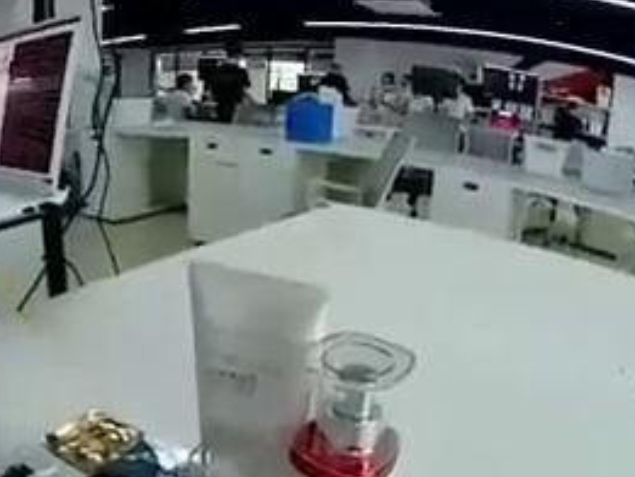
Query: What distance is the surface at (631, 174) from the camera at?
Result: 2.64 m
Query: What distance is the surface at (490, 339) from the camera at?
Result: 0.60 m
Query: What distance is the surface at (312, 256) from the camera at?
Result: 0.85 m
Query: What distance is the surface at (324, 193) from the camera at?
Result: 2.93 m
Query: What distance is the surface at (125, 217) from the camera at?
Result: 3.74 m
